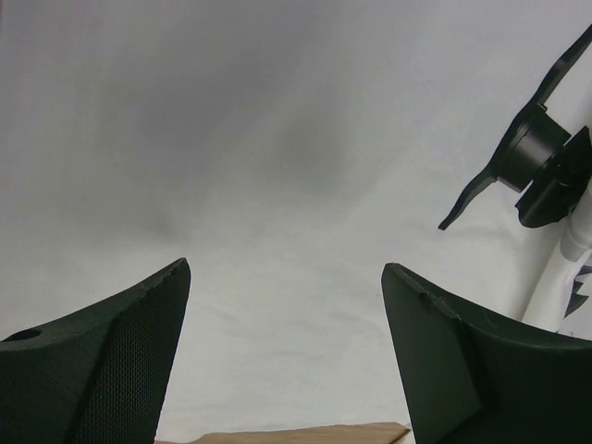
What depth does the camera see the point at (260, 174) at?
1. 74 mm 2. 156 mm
2
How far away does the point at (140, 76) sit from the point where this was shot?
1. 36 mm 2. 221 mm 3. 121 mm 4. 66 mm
3
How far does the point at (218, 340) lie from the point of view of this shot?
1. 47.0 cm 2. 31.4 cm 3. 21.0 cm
3
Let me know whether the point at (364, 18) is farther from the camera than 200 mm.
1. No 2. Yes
1
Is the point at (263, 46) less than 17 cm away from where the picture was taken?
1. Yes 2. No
1
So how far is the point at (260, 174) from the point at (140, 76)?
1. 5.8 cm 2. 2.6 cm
1
